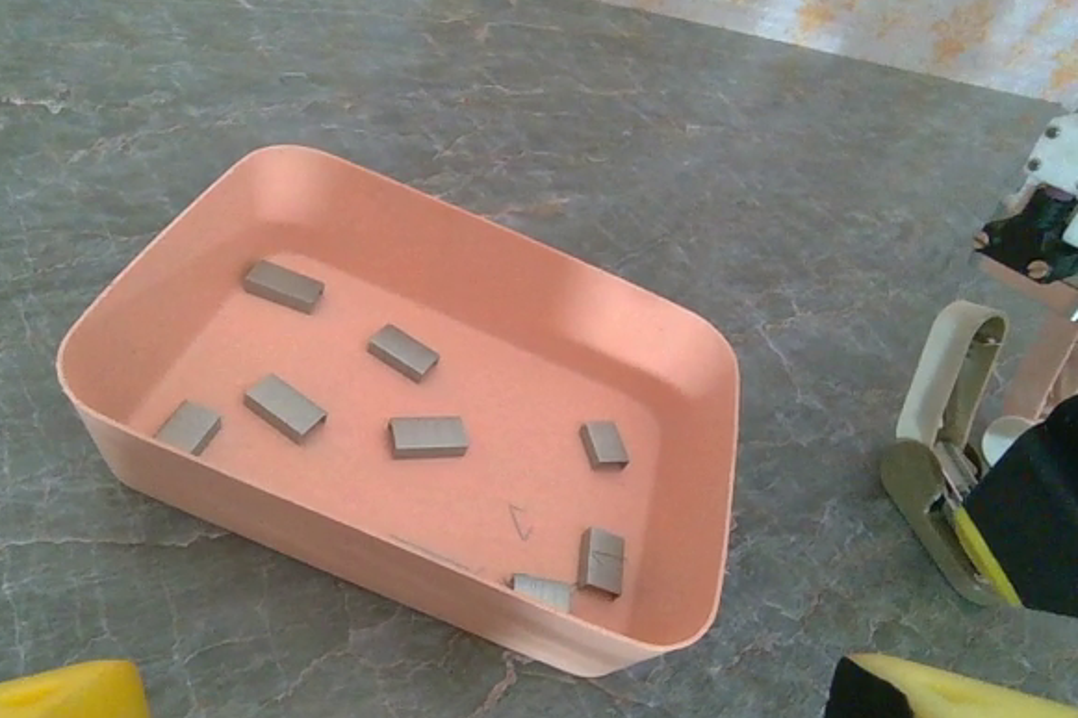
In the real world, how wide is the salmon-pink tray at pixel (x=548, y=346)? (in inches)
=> roughly 7.2 inches
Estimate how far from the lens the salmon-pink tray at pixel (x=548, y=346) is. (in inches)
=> 11.0 inches or so.
